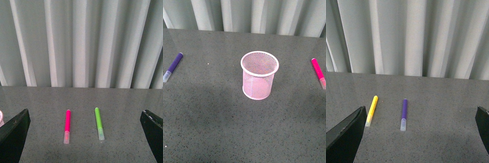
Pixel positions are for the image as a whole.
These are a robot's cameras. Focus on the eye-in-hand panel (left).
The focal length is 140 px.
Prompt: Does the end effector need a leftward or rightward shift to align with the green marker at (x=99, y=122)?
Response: Right, judging by the image.

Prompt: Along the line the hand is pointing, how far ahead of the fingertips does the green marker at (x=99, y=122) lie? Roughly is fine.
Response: Approximately 238 millimeters.

